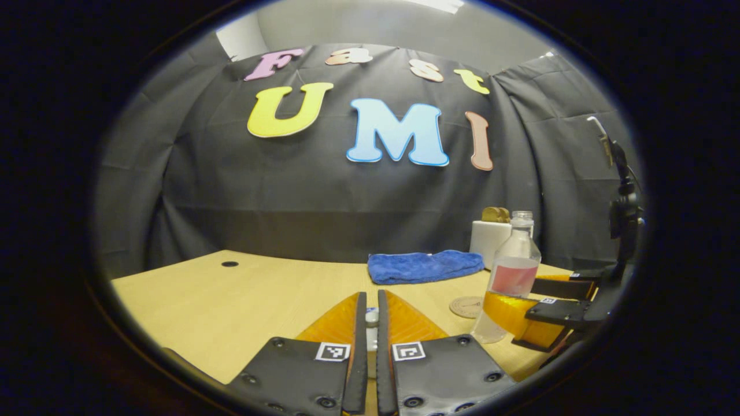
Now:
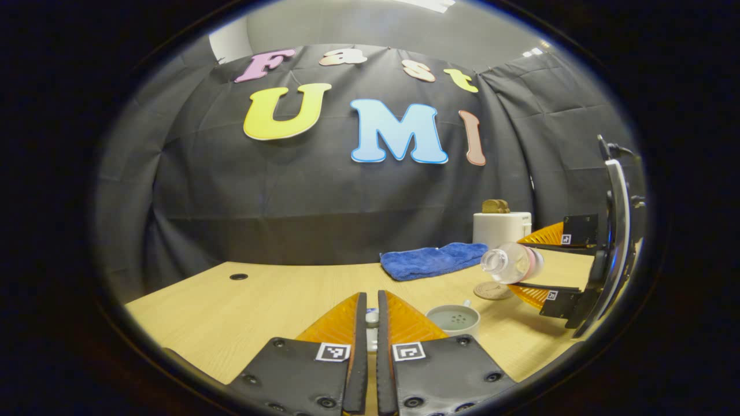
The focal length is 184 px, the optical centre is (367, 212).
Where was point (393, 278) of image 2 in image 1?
[372, 281]
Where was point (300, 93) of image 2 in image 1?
[303, 92]
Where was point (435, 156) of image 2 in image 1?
[435, 158]
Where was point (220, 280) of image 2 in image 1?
[212, 266]
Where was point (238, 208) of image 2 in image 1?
[238, 201]
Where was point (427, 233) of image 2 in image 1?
[422, 238]
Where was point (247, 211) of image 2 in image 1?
[245, 204]
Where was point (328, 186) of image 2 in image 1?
[322, 185]
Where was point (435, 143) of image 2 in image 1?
[436, 144]
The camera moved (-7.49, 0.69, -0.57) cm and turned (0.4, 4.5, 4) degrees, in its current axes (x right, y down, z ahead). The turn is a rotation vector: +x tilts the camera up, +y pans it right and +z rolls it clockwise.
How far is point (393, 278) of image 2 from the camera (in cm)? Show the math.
Match in image 1: (372, 281)
Lens distortion: too large to triangulate
Depth ≈ 46.4 cm
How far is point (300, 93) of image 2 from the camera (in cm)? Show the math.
Match in image 1: (303, 92)
Lens distortion: too large to triangulate
Depth ≈ 55.6 cm
